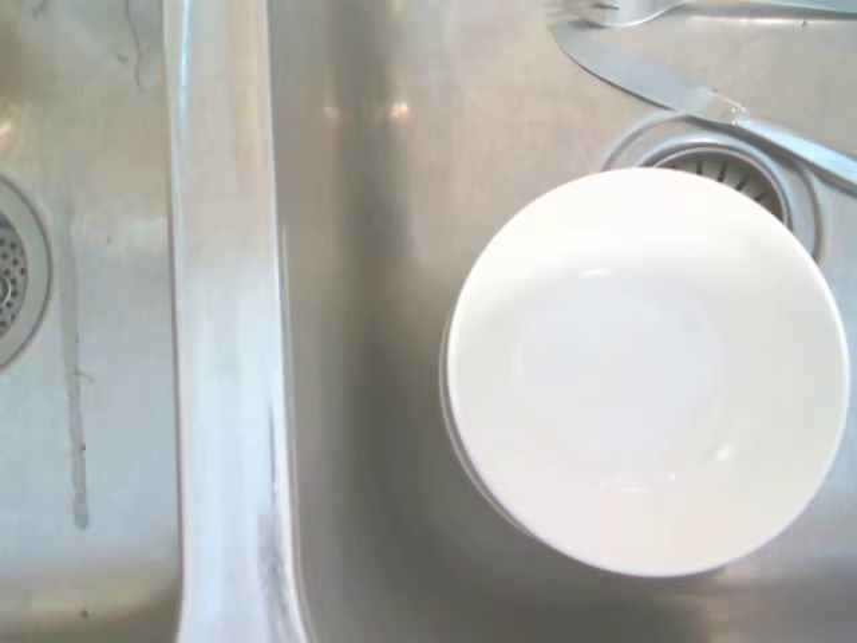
To fit around the bowl, the fingers should spread 154 millimetres.
In terms of distance to the camera, between the divider ridge and the knife the larger belongs to the knife.
The bowl is at a depth of 332 millimetres.
The distance of the knife at (696, 98) from the bowl at (646, 369) is about 177 millimetres.
